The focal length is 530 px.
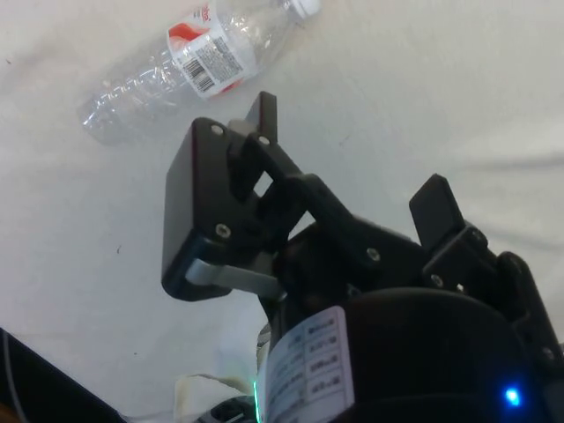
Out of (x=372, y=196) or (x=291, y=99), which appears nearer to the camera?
(x=291, y=99)

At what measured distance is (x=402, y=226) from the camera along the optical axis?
2.120ft

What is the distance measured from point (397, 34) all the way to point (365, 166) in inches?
5.74

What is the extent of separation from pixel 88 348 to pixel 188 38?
519 millimetres

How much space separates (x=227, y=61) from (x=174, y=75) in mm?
47

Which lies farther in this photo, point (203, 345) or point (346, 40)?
point (203, 345)

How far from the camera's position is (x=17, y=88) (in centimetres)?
50.4

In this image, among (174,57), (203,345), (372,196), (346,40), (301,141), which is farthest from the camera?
(203,345)

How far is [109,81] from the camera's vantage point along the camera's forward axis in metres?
0.505

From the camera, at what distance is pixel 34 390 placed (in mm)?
853

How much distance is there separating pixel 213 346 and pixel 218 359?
0.028 metres

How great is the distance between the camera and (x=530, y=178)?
1.988 ft

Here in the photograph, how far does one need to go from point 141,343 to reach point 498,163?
53.1 cm

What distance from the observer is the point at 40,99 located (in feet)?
1.682

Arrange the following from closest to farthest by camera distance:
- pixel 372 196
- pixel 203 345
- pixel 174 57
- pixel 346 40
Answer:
1. pixel 174 57
2. pixel 346 40
3. pixel 372 196
4. pixel 203 345

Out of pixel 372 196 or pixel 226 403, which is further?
pixel 226 403

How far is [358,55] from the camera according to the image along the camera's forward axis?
500 millimetres

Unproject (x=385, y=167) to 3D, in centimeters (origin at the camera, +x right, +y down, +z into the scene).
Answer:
(11.2, -5.9, 58.8)

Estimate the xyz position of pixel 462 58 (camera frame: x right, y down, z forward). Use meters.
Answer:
(0.167, -0.153, 0.507)

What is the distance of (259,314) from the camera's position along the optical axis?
2.392 ft

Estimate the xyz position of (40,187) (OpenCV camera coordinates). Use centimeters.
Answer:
(-26.1, -3.7, 58.2)

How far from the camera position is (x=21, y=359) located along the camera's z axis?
792mm

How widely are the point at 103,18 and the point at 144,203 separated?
0.206 metres
